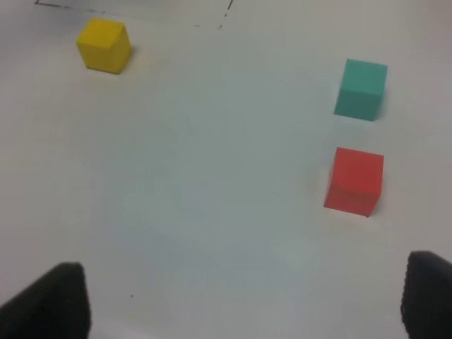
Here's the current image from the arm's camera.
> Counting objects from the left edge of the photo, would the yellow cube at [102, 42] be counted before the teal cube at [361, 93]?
yes
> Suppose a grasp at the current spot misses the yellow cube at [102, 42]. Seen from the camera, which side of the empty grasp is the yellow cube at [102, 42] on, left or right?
left
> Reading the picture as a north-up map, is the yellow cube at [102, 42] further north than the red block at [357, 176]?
yes
